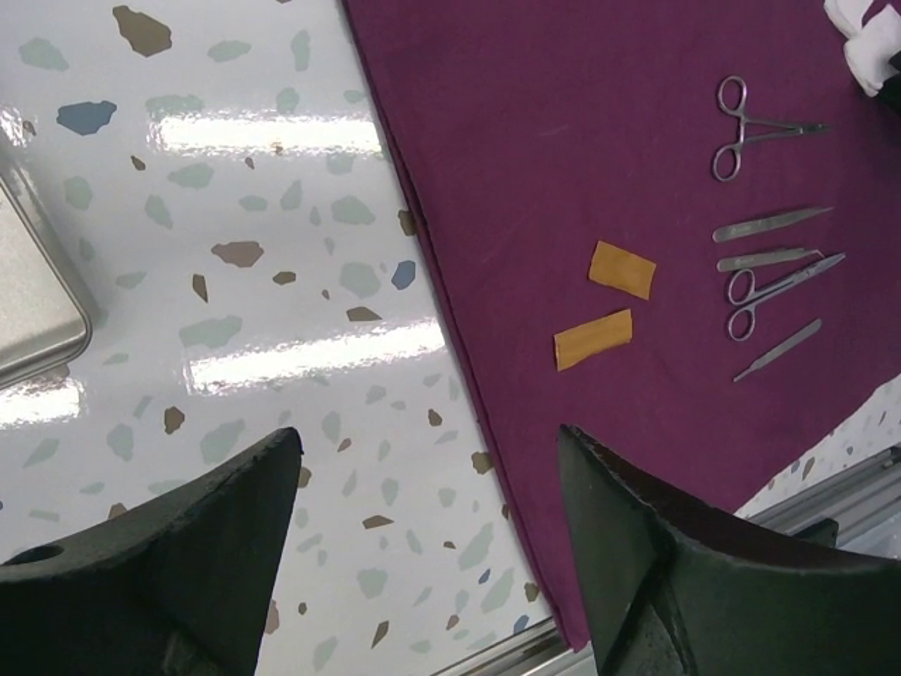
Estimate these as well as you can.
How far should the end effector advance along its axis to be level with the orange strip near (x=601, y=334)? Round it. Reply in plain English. 6 in.
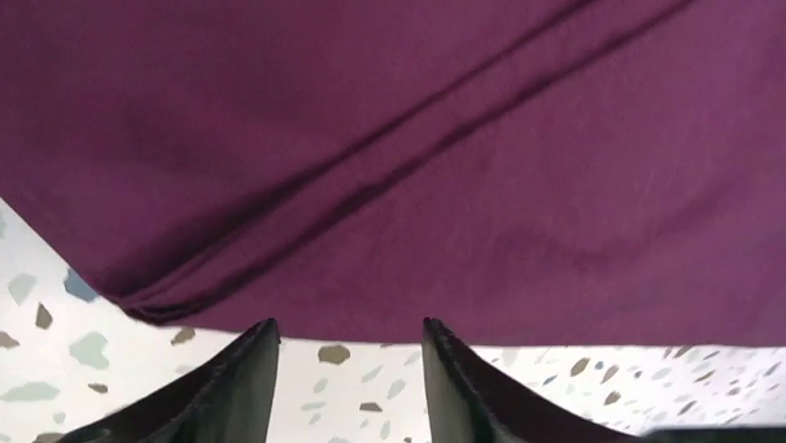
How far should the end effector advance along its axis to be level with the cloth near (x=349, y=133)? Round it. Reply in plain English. 3 in.
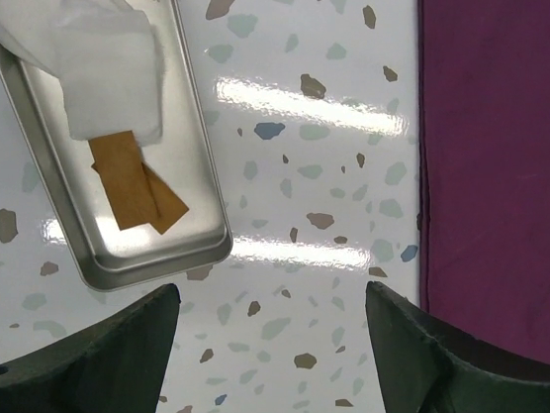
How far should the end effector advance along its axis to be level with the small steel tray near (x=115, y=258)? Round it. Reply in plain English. 3 in.
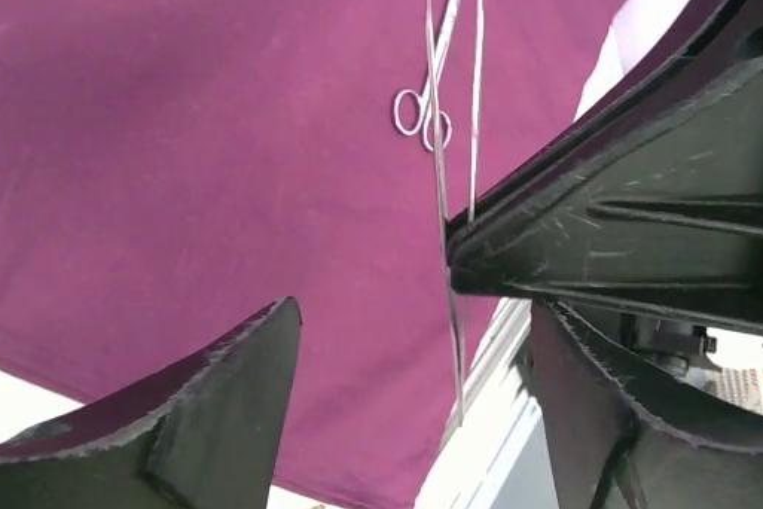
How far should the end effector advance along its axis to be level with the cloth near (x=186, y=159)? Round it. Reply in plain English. 5 in.
